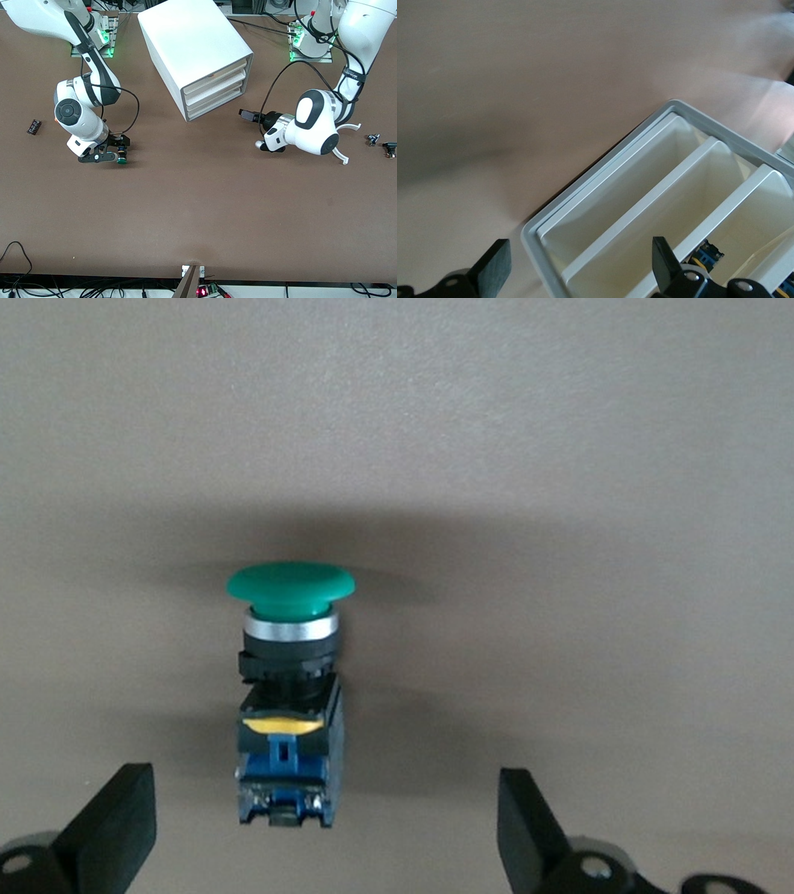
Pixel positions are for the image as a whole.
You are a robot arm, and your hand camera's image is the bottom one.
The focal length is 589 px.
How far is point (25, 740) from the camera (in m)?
0.216
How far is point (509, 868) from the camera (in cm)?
13.5
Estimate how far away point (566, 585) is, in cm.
19.9
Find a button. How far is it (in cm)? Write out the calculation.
Position in the image: (288, 688)
Opposite edges: (282, 826), (292, 562)
Span in the image = sqrt((292 - 282)^2 + (826 - 562)^2) = 264 px
True span ≈ 8.2 cm
Distance = focal length * true span / span in the image = 589 * 8.2 / 264 = 18.3 cm
